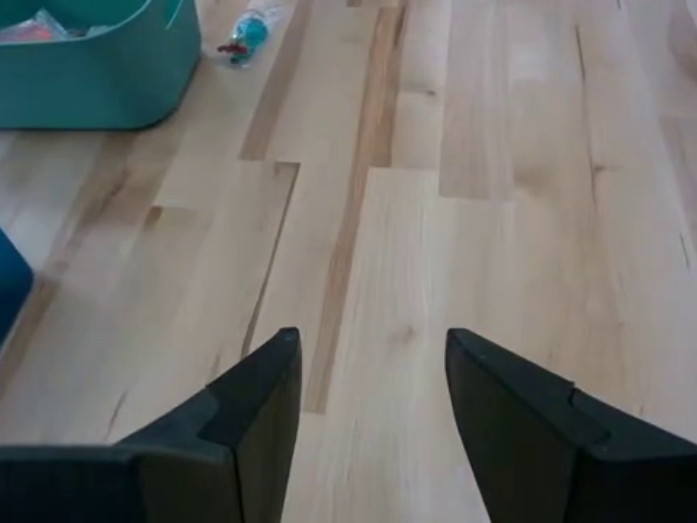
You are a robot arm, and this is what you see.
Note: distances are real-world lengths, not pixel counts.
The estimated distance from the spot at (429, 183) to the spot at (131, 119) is 20.6cm.
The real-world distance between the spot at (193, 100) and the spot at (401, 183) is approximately 17.1cm.
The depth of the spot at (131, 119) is 31.6cm.
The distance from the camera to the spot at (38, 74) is 27.8cm.
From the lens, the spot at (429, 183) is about 28.5cm away.
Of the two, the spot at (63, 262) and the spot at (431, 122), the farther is the spot at (431, 122).
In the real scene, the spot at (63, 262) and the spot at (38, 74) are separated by 11.6cm, point to point.
